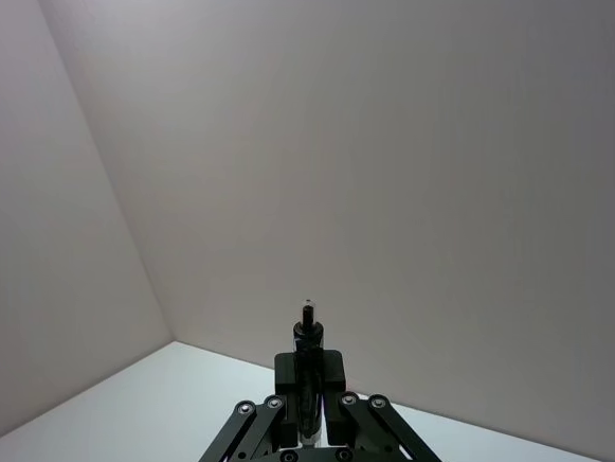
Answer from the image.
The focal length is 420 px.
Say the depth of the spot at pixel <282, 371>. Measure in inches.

approximately 5.7 in

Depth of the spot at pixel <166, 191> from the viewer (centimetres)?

approximately 71.7 cm

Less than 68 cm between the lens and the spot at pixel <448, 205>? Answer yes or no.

yes

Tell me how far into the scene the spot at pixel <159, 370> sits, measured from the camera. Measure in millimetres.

approximately 788 mm

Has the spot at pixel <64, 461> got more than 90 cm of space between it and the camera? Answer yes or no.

no

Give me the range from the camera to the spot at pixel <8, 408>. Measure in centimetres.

approximately 70.9 cm

